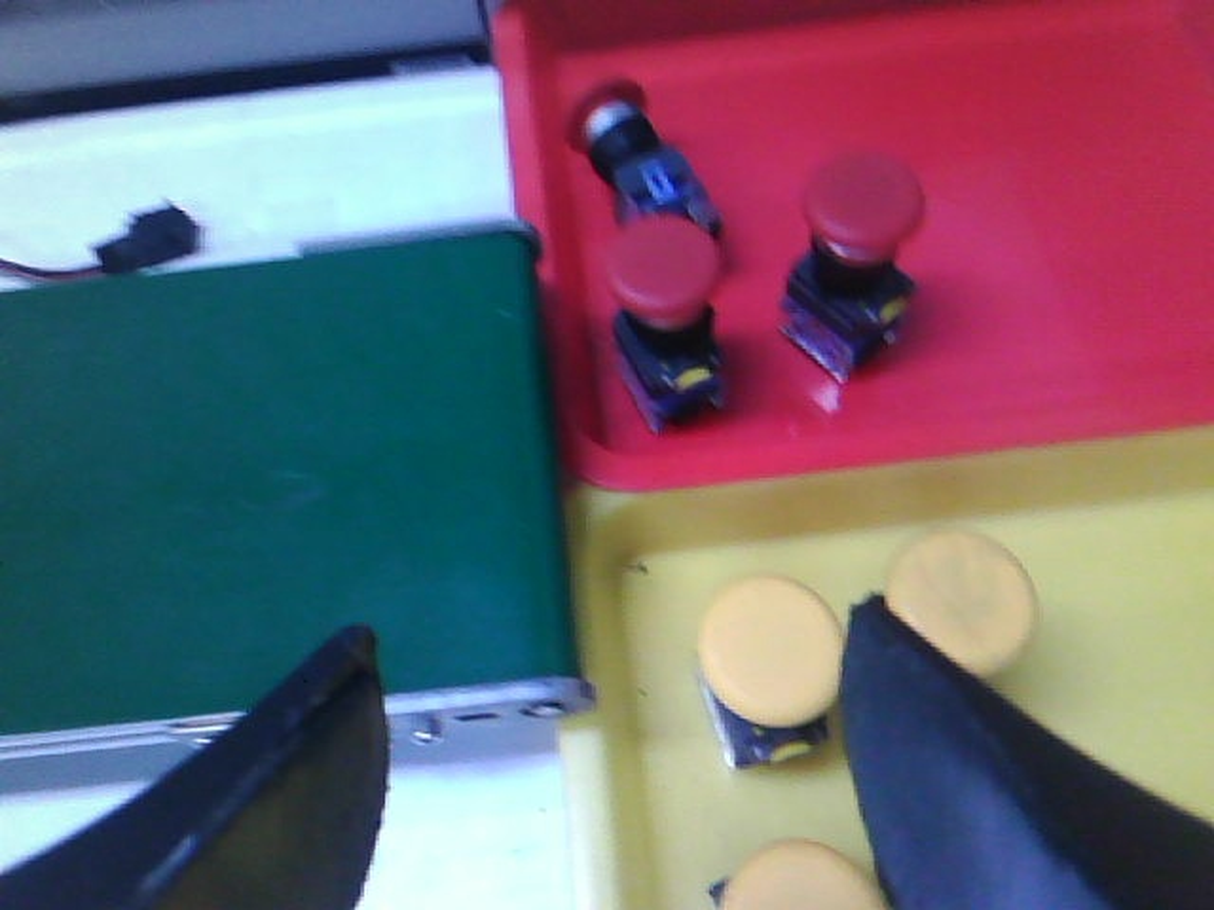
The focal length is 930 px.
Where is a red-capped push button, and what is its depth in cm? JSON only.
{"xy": [664, 264], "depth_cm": 29.7}
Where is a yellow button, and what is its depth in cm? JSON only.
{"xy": [769, 634], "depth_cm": 24.2}
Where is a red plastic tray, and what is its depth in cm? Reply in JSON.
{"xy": [1051, 124], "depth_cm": 41.3}
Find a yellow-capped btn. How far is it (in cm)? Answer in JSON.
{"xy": [793, 873], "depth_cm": 21.8}
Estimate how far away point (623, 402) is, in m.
0.360
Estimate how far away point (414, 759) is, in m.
0.310
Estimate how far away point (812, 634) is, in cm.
24.2
